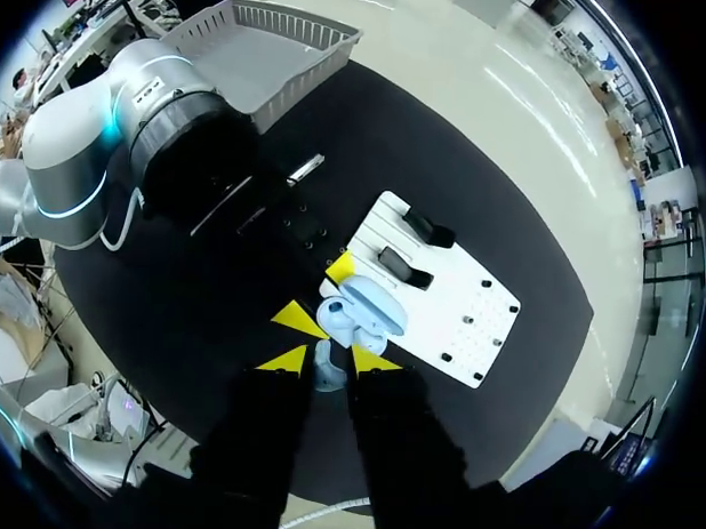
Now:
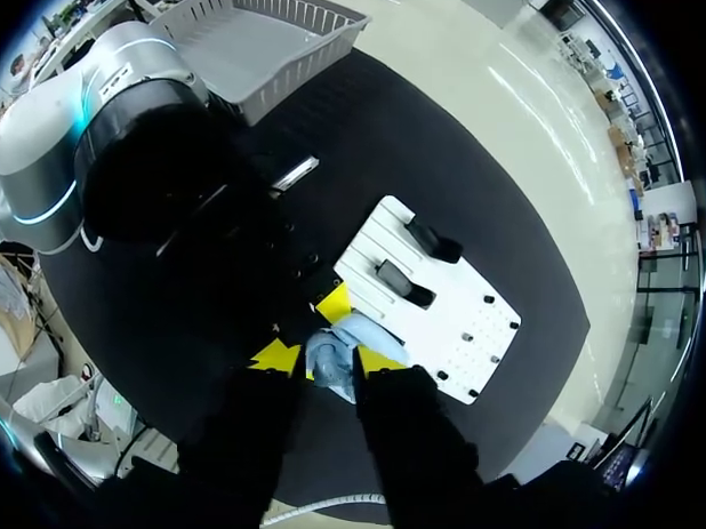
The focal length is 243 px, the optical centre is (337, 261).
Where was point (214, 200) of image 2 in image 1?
[240, 187]
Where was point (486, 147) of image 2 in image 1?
[476, 144]
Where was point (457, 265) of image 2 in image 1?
[452, 250]
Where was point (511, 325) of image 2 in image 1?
[510, 308]
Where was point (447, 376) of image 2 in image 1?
[451, 358]
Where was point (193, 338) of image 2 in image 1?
[210, 327]
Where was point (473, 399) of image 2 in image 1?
[478, 382]
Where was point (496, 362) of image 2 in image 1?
[498, 345]
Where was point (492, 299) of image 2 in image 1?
[490, 284]
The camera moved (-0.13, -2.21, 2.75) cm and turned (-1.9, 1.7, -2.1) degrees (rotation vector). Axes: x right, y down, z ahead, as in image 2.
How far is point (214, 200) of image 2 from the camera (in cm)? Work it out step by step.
In image 1: (240, 187)
Lens distortion: too large to triangulate
Depth by eye ~ 10.5 cm
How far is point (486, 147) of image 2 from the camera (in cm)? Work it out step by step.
In image 1: (476, 144)
Lens distortion: too large to triangulate
Depth by eye ~ 29.2 cm
